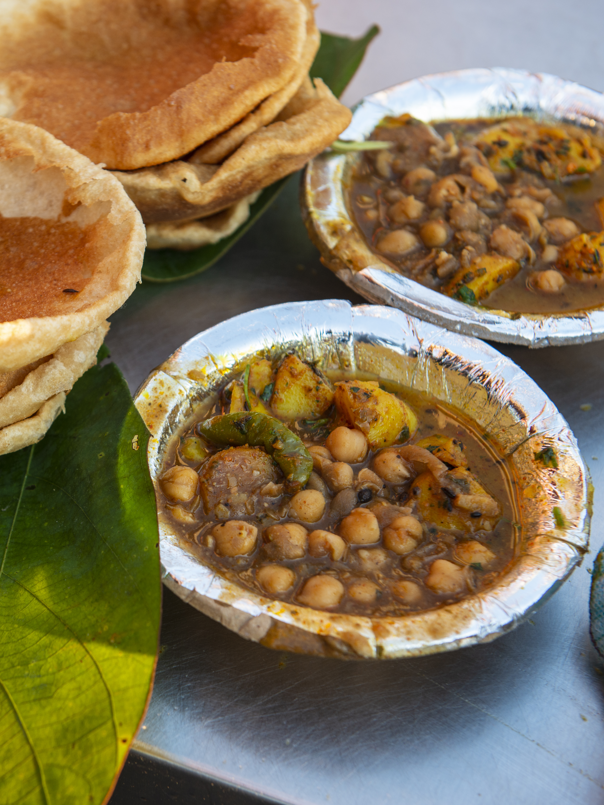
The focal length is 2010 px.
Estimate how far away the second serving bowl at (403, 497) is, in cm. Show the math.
Opposite edges: (150, 477), (586, 477)
Actual span ~ 12.9 cm
Apparent span = 586 - 150 = 436 px
Depth = focal length * actual span / apparent span = 2010 * 12.9 / 436 = 59.5 cm
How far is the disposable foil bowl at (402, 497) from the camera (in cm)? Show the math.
Opposite edges: (150, 477), (586, 477)
Actual span ~ 12.9 cm
Apparent span = 586 - 150 = 436 px
Depth = focal length * actual span / apparent span = 2010 * 12.9 / 436 = 59.5 cm
